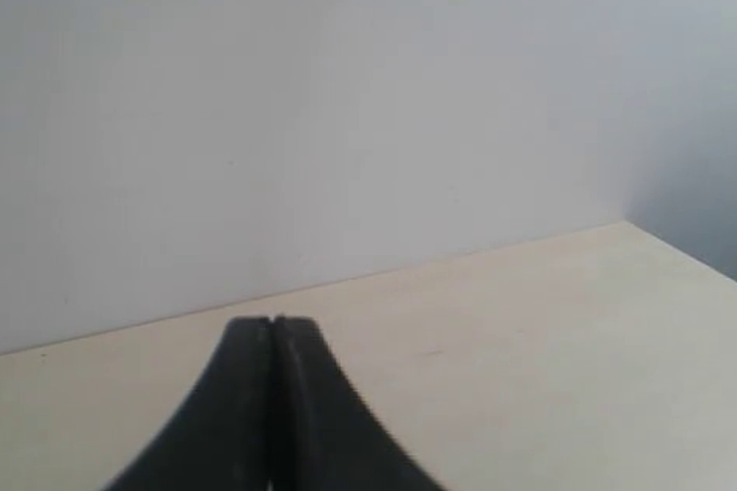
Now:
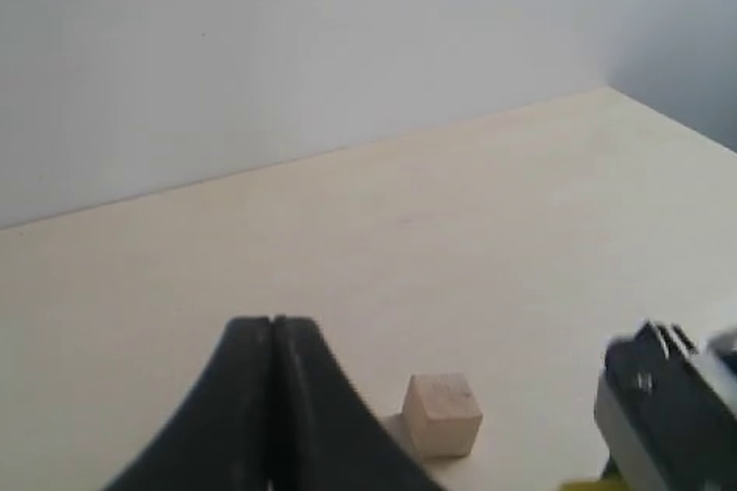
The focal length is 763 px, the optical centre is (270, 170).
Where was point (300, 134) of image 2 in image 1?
[322, 262]
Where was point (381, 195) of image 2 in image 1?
[402, 326]
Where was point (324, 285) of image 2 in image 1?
hidden
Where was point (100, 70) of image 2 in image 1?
[133, 197]
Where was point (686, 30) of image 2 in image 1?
[703, 170]
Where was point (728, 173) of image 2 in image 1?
out of view
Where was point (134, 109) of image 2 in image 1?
[163, 234]
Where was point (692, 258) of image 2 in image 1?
[719, 405]
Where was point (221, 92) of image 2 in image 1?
[247, 219]
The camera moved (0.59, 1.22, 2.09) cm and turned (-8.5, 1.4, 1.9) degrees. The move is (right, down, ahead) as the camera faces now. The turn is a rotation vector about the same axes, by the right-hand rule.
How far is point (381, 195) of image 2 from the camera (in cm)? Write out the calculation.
In image 1: (402, 326)
Lens distortion: small
Corrected for the turn = (402, 326) rotated by (8.5, -1.4, -1.9) degrees = (384, 206)
Parallax in y = 206 - 195 = 11 px
Pixels from centre = 206 - 170 = 36 px
Depth = (focal length × move down - pixels from centre × move ahead) / parallax = (763 × 1.22 - 36 × 2.09) / 11 = (930.86 - 75.24) / 11 = 855.62 / 11 = 77.8 cm
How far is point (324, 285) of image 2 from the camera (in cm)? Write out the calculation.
In image 1: hidden, so can't triangulate
Estimated depth ≈ 66.0 cm
